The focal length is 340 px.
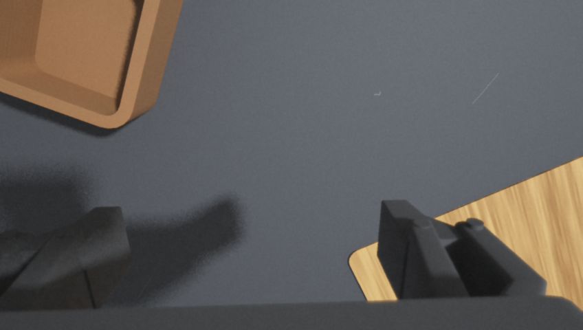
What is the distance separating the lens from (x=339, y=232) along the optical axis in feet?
0.86

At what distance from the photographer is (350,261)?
269 mm

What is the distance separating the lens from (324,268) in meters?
0.27

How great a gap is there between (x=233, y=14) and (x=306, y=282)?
0.674 feet

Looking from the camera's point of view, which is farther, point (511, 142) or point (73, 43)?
point (511, 142)

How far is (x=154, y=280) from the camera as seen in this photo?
0.27m

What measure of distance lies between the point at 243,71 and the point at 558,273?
0.30 m

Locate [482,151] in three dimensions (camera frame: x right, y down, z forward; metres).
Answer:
(0.136, -0.010, 0.242)

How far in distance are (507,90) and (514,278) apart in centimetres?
19.5

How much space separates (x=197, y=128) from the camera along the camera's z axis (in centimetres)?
23.1

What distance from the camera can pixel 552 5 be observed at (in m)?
0.21

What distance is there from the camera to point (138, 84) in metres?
0.18

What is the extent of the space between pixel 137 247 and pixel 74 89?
4.84 inches

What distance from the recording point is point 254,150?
23.8 centimetres

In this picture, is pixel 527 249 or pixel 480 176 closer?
pixel 480 176

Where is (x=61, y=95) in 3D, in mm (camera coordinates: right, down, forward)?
(-128, -39, 190)

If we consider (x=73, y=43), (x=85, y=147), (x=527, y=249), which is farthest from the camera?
(x=527, y=249)
